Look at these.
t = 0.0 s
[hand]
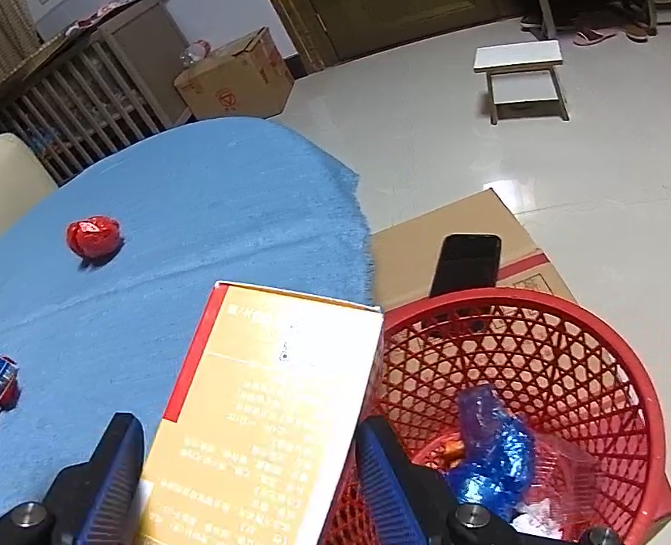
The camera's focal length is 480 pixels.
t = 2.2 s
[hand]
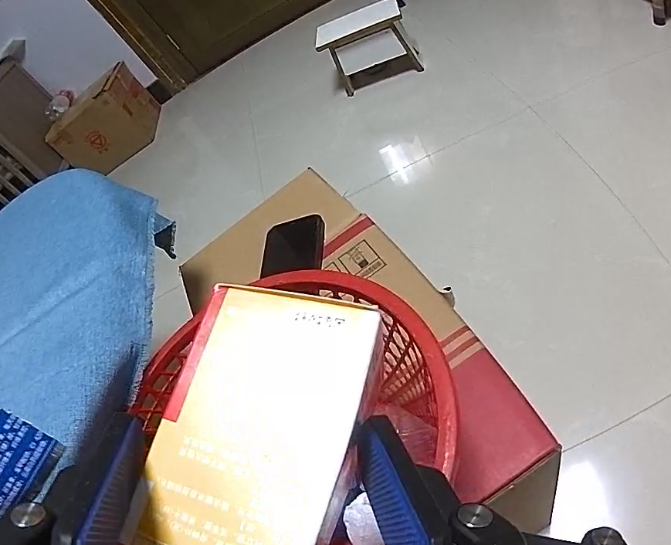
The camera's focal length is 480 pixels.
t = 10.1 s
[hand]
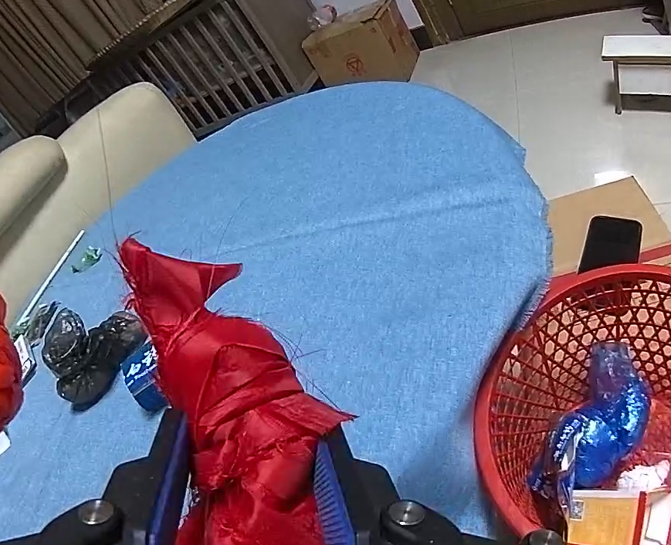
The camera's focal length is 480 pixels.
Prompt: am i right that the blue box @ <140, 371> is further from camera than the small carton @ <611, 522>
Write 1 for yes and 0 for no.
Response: 1

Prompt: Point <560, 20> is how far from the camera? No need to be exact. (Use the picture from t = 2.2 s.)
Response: 1.28 m

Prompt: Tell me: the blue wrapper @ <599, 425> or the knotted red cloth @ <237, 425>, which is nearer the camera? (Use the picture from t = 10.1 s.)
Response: The knotted red cloth

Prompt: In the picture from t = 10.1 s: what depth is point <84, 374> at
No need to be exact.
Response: 0.42 m

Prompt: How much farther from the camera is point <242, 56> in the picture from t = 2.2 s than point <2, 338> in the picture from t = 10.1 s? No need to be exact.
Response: 2.15 m

